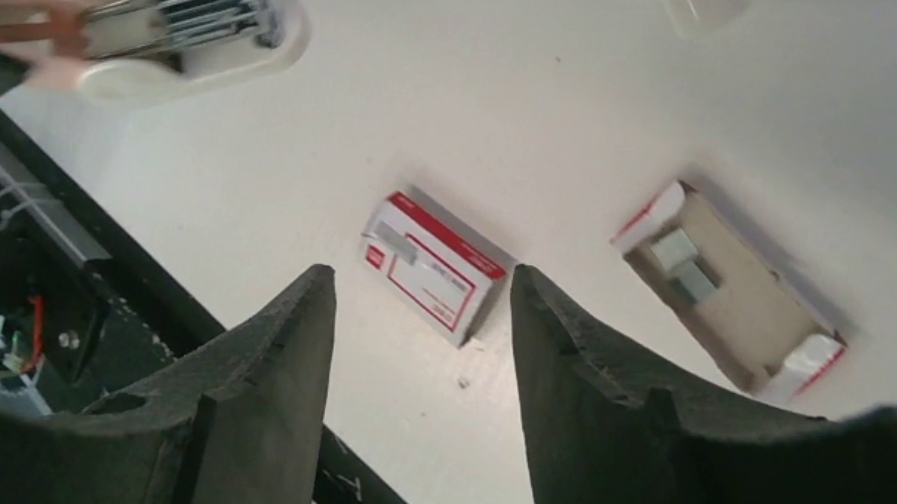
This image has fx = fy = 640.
Question: For alignment with the small box at column 430, row 255, what lateral step should the arm take? Report lengths in inches. Return JSON. Use signs: + is right.
Answer: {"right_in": 0.1}

Question: From the fingertips, how far forward (along the gripper axis) is the small box at column 430, row 255? Report lengths in inches. Return JSON.
Answer: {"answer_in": 3.1}

